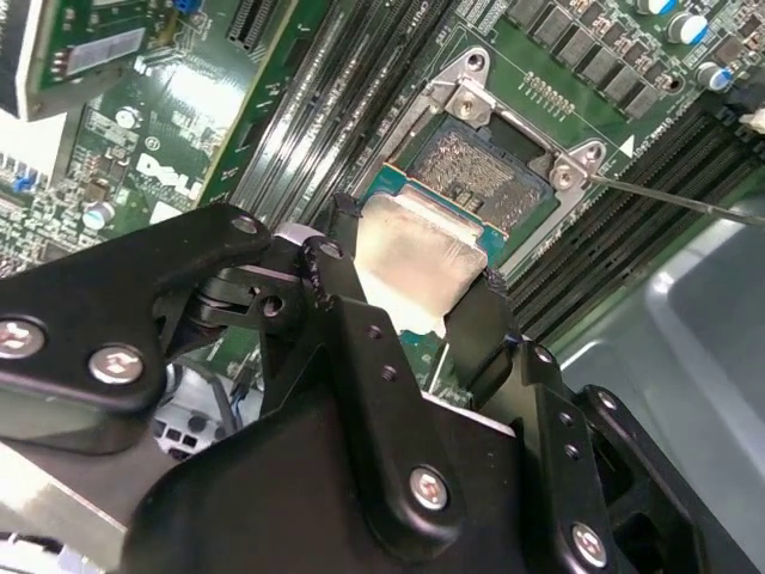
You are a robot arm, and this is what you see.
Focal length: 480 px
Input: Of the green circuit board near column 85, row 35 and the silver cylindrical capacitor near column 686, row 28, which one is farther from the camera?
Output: the silver cylindrical capacitor
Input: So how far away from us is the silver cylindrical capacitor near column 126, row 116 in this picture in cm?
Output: approx. 16.8 centimeters
